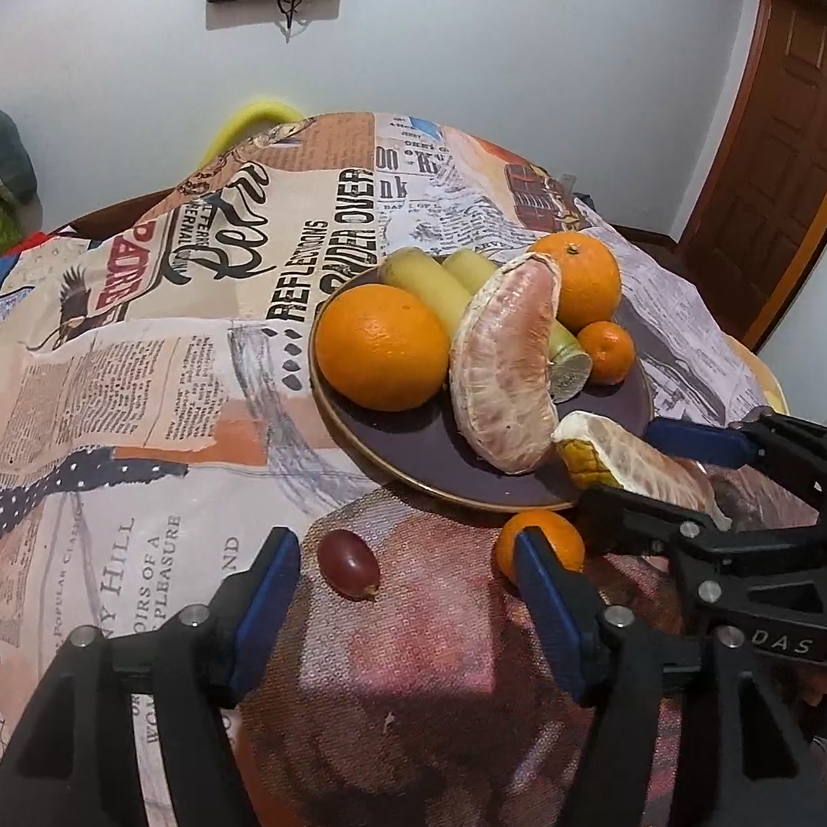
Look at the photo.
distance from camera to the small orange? ~5.4 inches
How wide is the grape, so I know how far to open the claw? ~0.8 inches
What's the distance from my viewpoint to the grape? ~5.4 inches
